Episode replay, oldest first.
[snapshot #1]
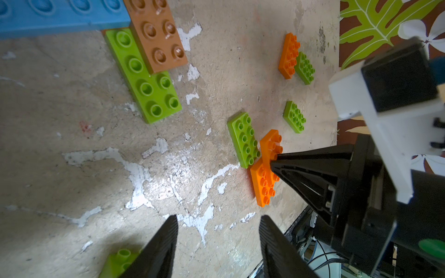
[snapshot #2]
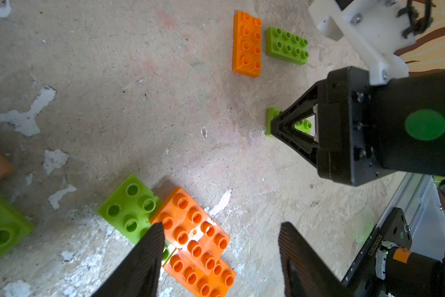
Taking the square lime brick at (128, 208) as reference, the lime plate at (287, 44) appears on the right side in the photo.
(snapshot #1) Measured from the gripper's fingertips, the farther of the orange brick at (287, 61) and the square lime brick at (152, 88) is the orange brick.
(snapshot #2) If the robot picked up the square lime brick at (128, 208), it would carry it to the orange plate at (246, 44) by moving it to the right in the frame.
